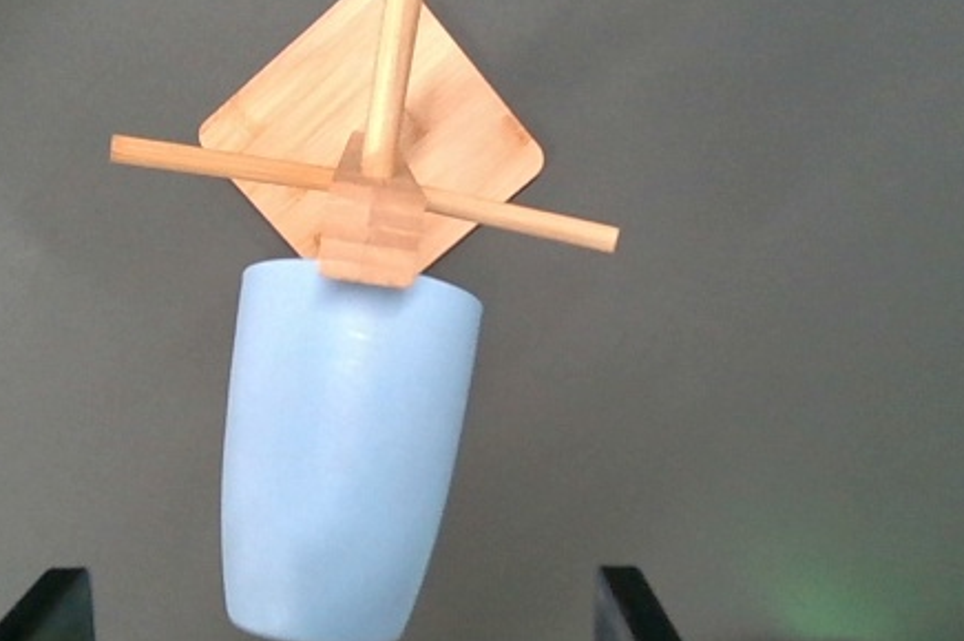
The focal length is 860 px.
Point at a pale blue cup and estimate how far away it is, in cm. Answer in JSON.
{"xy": [350, 374], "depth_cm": 23.6}
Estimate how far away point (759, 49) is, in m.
0.541
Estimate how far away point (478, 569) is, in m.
0.613
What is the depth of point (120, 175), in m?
0.549
